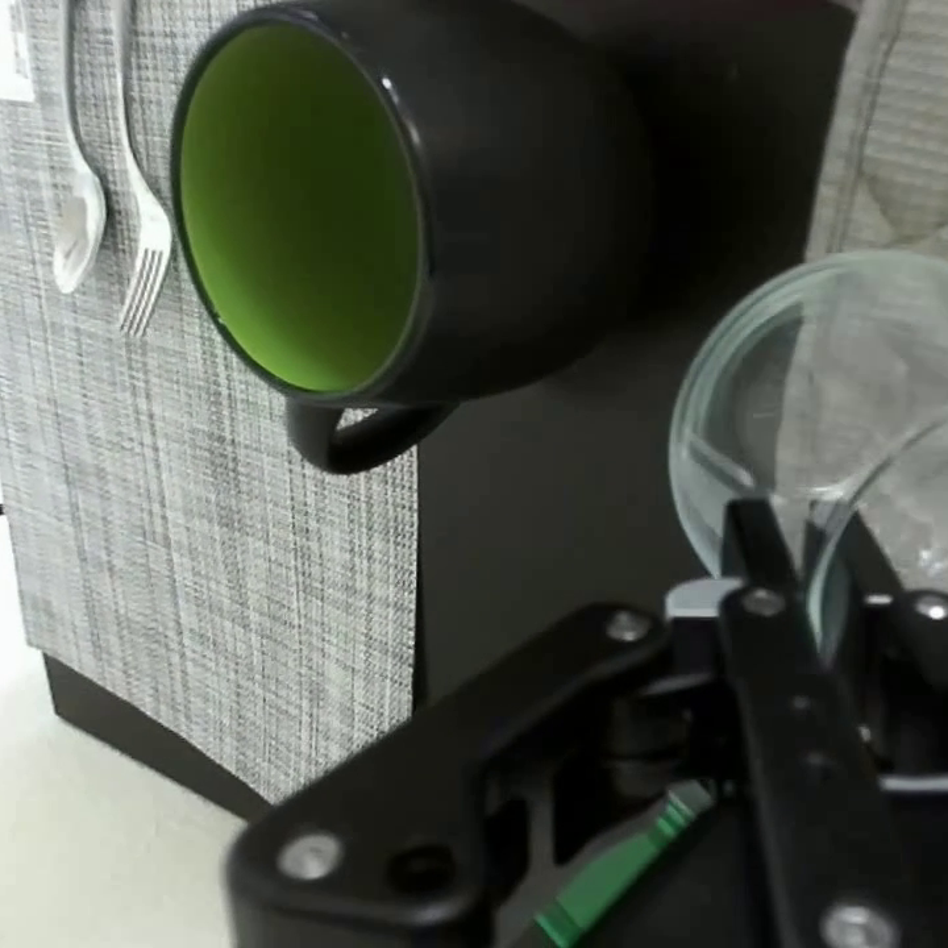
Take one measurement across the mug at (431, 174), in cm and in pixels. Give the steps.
Real size ≈ 12.1 cm
Endpoints: (200, 297), (618, 76)
Size in pixels = √((618 - 200)² + (297 - 76)²) = 473 px
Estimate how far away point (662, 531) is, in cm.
31.9
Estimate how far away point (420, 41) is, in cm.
20.9
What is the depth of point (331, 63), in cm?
21.3
